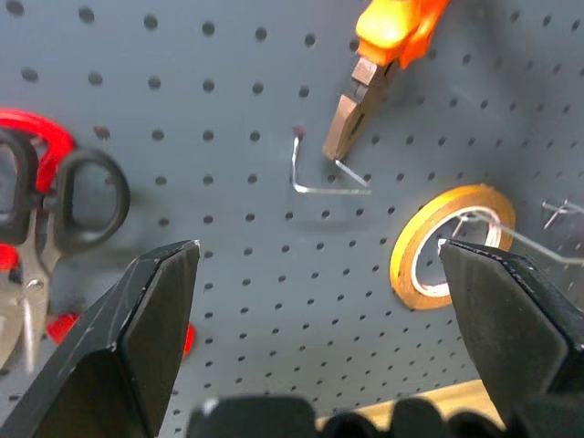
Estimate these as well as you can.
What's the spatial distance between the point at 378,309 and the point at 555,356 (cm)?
about 22.9 cm
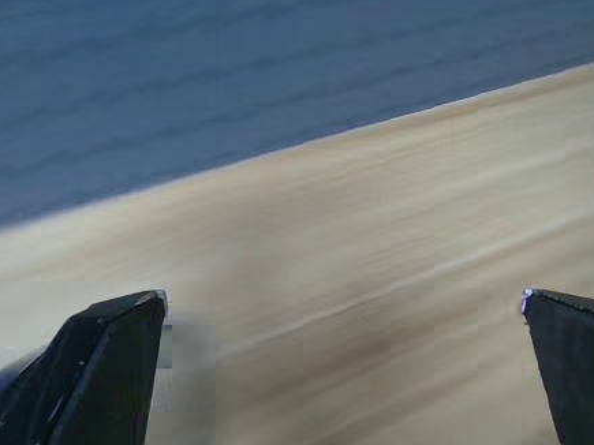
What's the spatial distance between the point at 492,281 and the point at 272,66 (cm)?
about 14.3 cm
